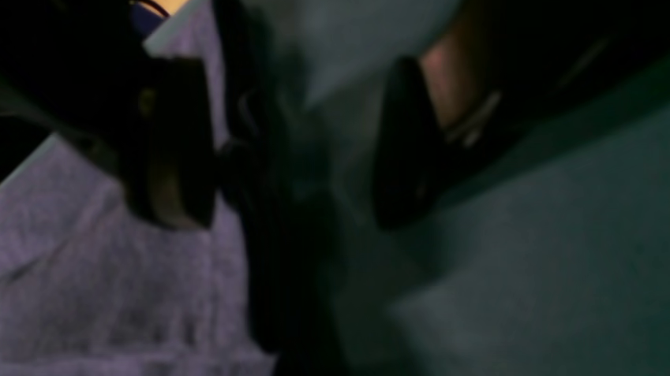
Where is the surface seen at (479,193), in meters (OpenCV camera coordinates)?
(0.034, 0.001, 0.101)

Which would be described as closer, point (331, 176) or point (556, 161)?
point (556, 161)

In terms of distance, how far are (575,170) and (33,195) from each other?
259mm

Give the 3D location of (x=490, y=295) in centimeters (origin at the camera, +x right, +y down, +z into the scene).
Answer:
(3.3, 2.3, 9.6)

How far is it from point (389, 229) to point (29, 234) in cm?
21.7

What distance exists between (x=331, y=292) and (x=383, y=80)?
6.7 centimetres

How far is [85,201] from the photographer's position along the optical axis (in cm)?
19.3

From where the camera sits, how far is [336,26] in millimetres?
142

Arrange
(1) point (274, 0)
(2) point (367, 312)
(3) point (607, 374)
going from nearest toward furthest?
(3) point (607, 374), (2) point (367, 312), (1) point (274, 0)

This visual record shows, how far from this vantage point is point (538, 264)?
92 mm

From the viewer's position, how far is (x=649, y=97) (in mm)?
88

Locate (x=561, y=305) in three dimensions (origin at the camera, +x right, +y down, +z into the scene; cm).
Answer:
(4.3, 2.3, 8.9)

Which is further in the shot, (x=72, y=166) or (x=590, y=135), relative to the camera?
(x=72, y=166)

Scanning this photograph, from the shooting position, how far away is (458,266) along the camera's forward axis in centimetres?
10.1

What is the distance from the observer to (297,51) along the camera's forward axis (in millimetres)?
150

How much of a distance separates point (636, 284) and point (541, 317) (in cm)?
1.7

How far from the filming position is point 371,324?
11.1 cm

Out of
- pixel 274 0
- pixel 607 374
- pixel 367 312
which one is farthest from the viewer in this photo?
pixel 274 0

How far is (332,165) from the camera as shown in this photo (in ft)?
0.424

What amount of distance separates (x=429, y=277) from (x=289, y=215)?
1.68 inches

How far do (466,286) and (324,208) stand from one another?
0.149 feet

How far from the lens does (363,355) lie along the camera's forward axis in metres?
0.110

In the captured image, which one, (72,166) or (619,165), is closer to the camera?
(619,165)
